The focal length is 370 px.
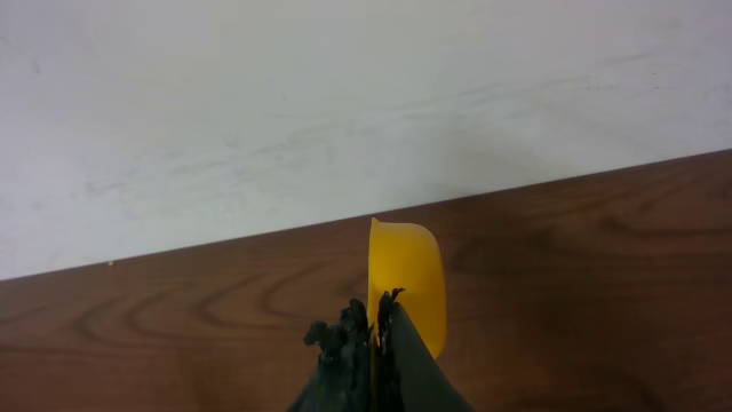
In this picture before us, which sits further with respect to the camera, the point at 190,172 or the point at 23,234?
the point at 23,234

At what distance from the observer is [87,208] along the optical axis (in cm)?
48.7

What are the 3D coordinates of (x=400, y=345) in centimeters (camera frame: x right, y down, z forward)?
(0.8, 2.8, 7.3)

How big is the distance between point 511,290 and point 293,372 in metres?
0.247

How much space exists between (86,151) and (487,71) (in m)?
0.443

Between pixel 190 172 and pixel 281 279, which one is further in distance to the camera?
pixel 281 279

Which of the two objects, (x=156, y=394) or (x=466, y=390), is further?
(x=156, y=394)

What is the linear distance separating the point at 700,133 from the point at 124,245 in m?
0.762

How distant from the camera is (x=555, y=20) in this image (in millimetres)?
326

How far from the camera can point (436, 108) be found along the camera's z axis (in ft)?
1.260

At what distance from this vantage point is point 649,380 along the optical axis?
309 millimetres

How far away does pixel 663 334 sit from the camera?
32.7cm

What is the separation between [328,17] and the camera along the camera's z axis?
0.320 meters

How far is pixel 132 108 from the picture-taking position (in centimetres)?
37.6

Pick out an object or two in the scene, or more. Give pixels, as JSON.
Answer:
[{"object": "yellow scoop", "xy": [406, 275]}]

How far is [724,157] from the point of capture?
16.68 inches

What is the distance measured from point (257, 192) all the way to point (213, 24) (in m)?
0.206

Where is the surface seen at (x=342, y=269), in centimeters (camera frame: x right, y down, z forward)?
(-2.5, 8.1, 46.1)
